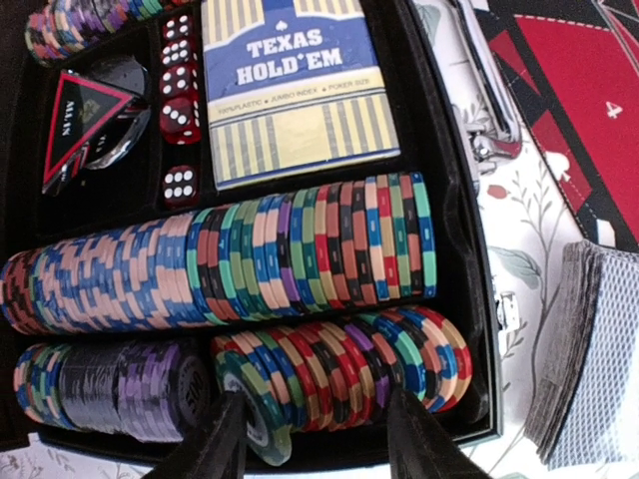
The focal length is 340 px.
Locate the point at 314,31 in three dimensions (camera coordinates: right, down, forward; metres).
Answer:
(-0.001, -0.079, 0.116)

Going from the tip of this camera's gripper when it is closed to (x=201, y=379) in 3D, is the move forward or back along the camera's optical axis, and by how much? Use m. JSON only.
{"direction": "forward", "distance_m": 0.018}

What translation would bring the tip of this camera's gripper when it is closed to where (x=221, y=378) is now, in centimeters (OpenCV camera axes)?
(-3.2, -0.5, 0.9)

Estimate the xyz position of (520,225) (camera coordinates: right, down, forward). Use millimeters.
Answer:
(87, -4, 128)

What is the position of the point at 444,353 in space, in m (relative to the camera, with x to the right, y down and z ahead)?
(0.039, 0.036, 0.093)

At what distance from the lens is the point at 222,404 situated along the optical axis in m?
0.081

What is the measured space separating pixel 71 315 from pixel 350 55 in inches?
5.61

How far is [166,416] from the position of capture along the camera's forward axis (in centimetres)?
9.1

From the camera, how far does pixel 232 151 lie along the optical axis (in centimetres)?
11.7

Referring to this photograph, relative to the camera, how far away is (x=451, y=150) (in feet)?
0.315

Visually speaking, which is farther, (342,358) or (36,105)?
(36,105)

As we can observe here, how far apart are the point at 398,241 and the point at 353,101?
0.055m

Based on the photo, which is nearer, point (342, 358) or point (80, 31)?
point (342, 358)

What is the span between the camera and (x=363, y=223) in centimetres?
9.0

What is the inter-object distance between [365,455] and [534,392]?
0.085 m

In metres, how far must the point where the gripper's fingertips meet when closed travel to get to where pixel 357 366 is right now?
0.018

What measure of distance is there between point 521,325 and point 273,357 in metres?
0.104

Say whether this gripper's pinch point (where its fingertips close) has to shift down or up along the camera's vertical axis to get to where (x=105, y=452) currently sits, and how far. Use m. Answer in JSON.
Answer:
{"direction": "down", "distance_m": 0.041}

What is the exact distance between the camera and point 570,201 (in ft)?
0.406

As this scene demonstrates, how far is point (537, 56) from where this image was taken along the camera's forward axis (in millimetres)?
131

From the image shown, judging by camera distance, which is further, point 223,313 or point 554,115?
point 554,115

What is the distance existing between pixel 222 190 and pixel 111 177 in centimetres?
7.3

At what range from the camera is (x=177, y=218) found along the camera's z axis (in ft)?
0.346

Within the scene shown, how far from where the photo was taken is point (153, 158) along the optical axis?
0.129 metres

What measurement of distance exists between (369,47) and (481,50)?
0.208 feet
